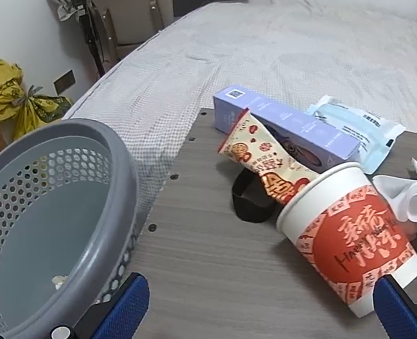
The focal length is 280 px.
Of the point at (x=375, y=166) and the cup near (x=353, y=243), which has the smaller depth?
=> the cup near (x=353, y=243)
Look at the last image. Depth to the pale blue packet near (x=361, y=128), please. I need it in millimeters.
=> 234 millimeters
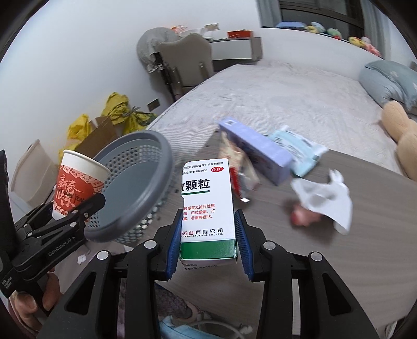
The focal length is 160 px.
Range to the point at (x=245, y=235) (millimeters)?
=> 87 millimeters
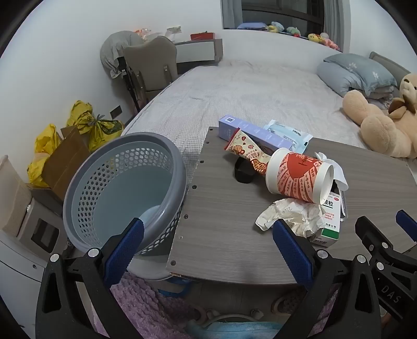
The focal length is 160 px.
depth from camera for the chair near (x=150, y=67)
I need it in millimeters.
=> 1008 millimeters
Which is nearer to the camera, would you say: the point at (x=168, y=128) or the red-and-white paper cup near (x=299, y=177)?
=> the red-and-white paper cup near (x=299, y=177)
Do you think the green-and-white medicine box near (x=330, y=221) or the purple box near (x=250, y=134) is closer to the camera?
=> the green-and-white medicine box
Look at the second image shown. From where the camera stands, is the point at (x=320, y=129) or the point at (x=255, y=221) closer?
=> the point at (x=255, y=221)
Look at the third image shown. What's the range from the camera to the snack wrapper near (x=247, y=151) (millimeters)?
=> 244 millimeters
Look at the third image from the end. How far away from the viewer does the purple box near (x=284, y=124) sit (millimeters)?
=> 231 millimeters
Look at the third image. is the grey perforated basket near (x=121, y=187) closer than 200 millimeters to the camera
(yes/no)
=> no
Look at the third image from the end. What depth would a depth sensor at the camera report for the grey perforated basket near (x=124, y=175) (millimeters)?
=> 219 millimeters
